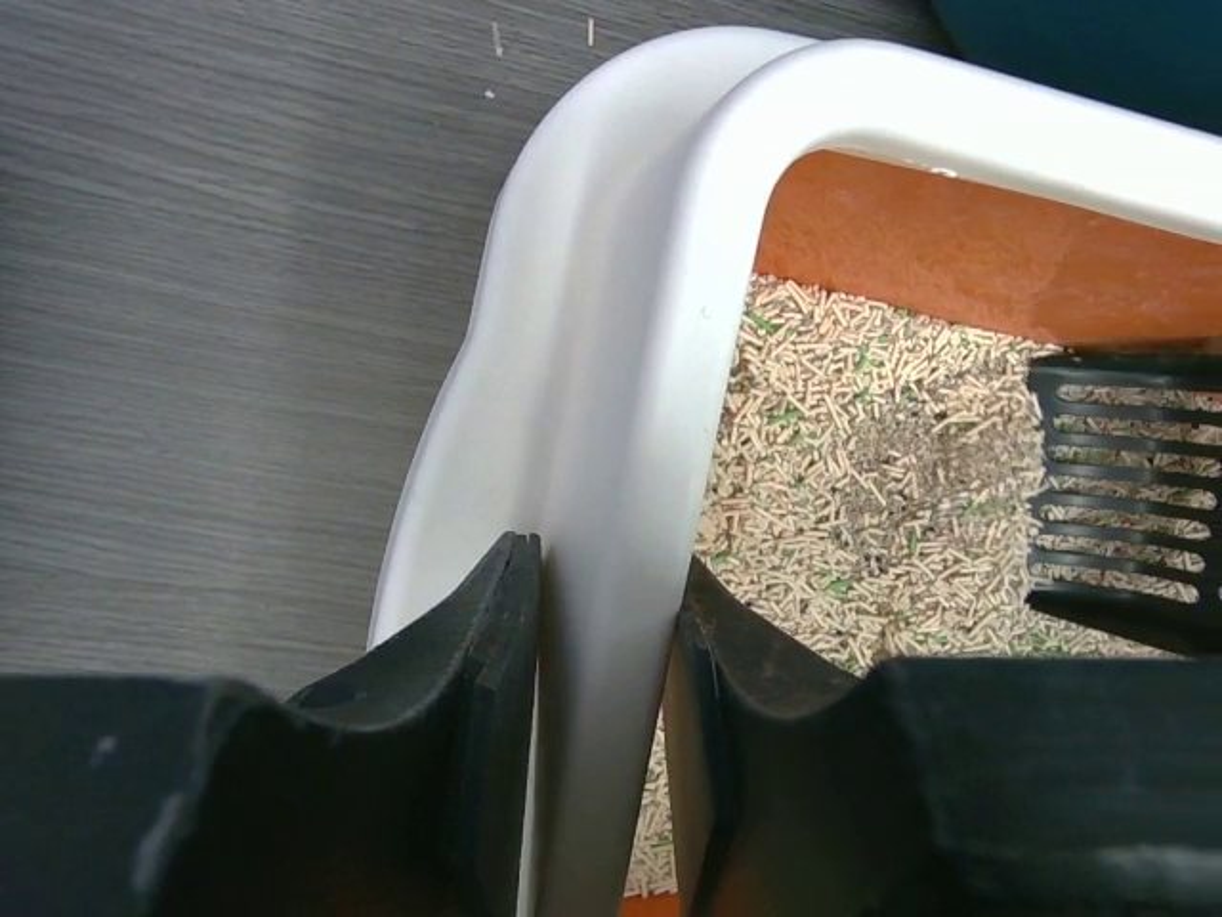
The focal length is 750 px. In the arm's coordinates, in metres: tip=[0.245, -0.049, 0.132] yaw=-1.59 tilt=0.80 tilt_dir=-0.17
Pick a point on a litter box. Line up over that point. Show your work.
Litter box: at (569, 430)
Where the gripper would land: (595, 554)
Error right in the image ≈ -0.006 m
Error up in the image ≈ 0.025 m
Image right, in the arm's axes = (cos(yaw), sin(yaw)) = (cos(-1.59), sin(-1.59)) = (-0.019, -1.000)
Image up, in the arm's axes = (-sin(yaw), cos(yaw)) = (1.000, -0.019)
Move = error right · image right + error up · image up = -0.006 · (-0.019, -1.000) + 0.025 · (1.000, -0.019) = (0.025, 0.006) m
New position = tip + move = (0.245, -0.049) + (0.025, 0.006) = (0.270, -0.043) m
Length of the move = √(0.025² + 0.006²) = 0.026 m
Lined up already (within 0.02 m)? 0.026 ≥ 0.02, so no
